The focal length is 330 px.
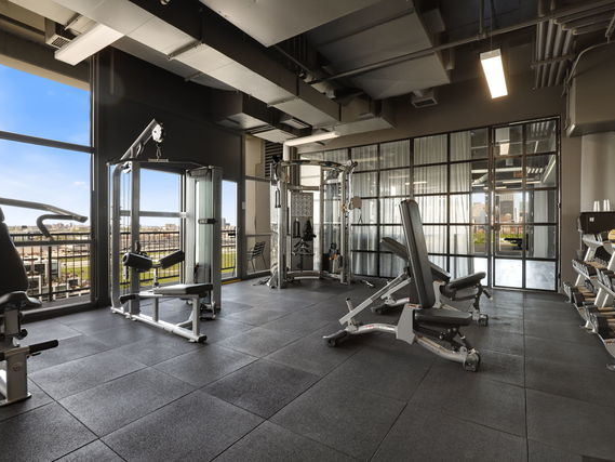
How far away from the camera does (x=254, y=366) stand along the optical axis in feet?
8.72

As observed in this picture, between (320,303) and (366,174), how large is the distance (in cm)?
353

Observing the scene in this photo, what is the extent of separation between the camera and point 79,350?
9.82 feet

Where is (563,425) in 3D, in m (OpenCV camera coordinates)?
(1.45, 1.10, 1.89)

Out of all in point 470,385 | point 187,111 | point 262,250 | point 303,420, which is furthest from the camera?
point 262,250

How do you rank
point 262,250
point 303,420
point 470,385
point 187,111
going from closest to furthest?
1. point 303,420
2. point 470,385
3. point 187,111
4. point 262,250

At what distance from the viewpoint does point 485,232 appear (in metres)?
5.94

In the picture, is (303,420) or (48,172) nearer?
(303,420)

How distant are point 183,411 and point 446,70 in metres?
5.17

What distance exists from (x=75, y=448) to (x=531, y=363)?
3.21m

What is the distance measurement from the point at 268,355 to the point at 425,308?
138 cm

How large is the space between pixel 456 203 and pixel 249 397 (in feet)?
17.7

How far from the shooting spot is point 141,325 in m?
3.78

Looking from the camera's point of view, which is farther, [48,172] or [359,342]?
[48,172]

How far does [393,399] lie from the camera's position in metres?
2.16

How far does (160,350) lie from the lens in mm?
3006

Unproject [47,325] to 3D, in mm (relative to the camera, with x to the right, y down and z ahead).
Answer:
(-3012, 1087, 3774)

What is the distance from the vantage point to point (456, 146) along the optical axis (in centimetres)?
620

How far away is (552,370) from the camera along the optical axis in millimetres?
2605

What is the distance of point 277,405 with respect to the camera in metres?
2.08

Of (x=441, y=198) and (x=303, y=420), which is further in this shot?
(x=441, y=198)

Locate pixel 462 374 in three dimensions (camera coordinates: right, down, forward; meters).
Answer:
(1.17, 1.09, 2.53)

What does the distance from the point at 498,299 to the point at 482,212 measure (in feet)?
5.47
